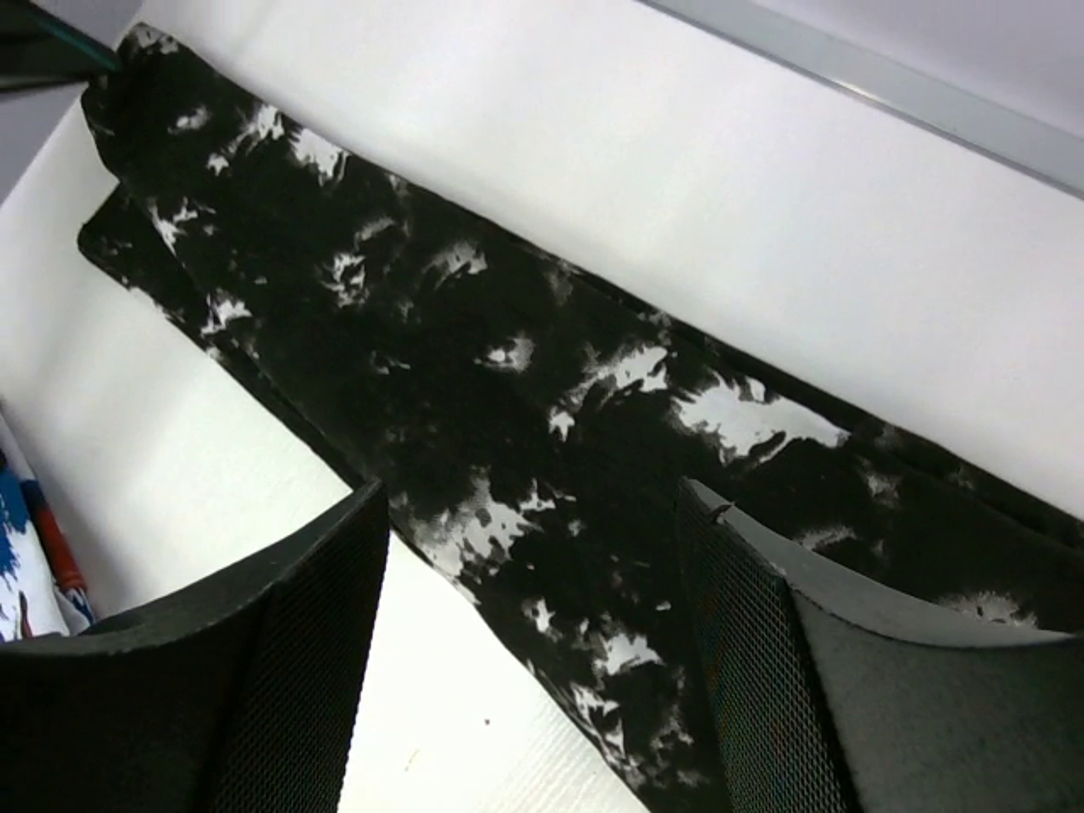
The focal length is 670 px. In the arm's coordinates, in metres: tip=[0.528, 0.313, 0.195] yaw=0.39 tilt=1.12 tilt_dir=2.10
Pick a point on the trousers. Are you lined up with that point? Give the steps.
Trousers: at (559, 441)
Going straight down, the gripper lands at: (632, 533)
Gap right in the picture ≈ -0.035 m
Gap up in the picture ≈ 0.046 m
Picture right, in the arm's axes = (cos(yaw), sin(yaw)) = (cos(0.39), sin(0.39)) = (0.925, 0.380)
Picture up, in the arm's axes = (-sin(yaw), cos(yaw)) = (-0.380, 0.925)
Move = gap right · picture right + gap up · picture up = -0.035 · (0.925, 0.380) + 0.046 · (-0.380, 0.925) = (-0.050, 0.029) m
Goal = tip + move = (0.528, 0.313) + (-0.050, 0.029) = (0.478, 0.342) m
Length of the move = √((-0.050)² + 0.029²) = 0.058 m
Lined up (within 0.02 m)? 0.058 ≥ 0.02, so no
